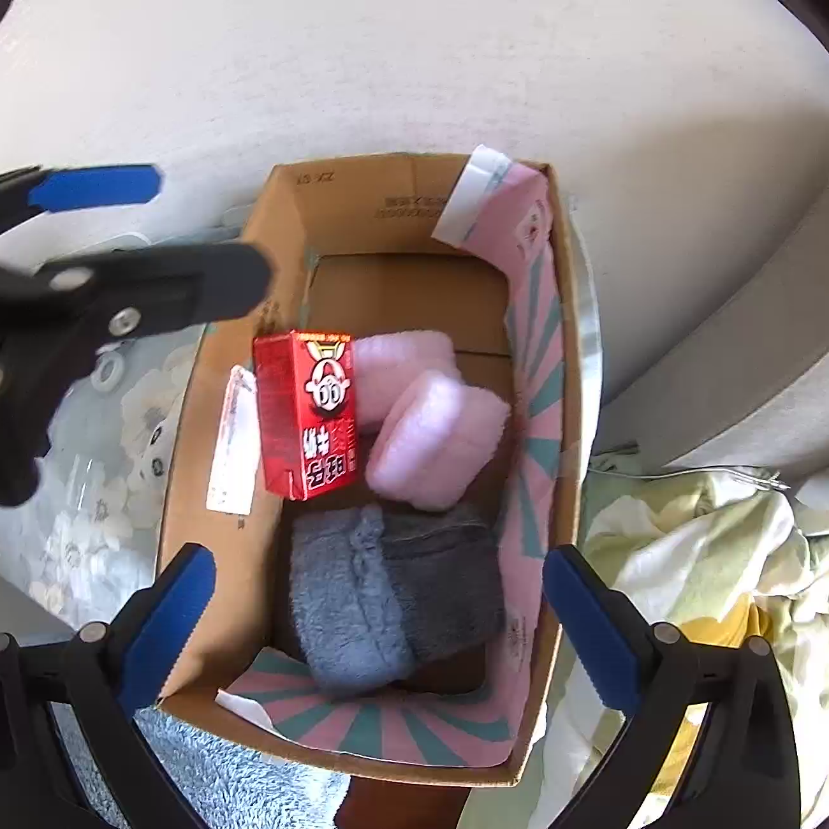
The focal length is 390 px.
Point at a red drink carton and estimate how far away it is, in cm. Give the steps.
Pixel: (312, 415)
Edges: (302, 330), (309, 500)
Span in the image = sqrt((309 - 302)^2 + (500 - 330)^2) = 170 px
Real span: about 8.7 cm
Distance from the camera = focal length * real span / span in the image = 390 * 8.7 / 170 = 20.0 cm
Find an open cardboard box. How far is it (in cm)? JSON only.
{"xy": [357, 192], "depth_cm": 22.2}
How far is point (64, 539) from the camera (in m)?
0.27
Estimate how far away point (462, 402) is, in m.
0.19
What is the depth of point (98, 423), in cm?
29.0
